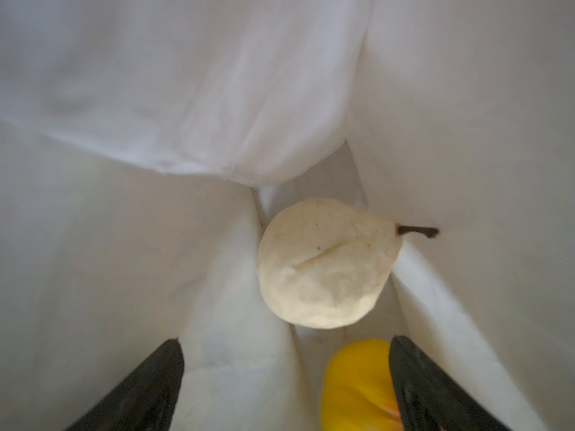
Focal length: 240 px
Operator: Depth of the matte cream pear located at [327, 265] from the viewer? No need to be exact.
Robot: 12 cm
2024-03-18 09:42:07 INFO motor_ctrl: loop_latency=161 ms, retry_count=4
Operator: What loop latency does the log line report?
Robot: The log line reports a loop latency of 161 ms.
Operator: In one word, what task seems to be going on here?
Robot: Picking
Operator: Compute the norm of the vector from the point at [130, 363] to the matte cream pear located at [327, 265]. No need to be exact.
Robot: 9 cm
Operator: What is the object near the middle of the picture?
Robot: A pale cream pear
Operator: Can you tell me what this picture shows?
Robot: A pale pear with a dark stem and a partly visible yellow object lie among folds of white fabric, with two dark gripper fingers at the bottom edge.
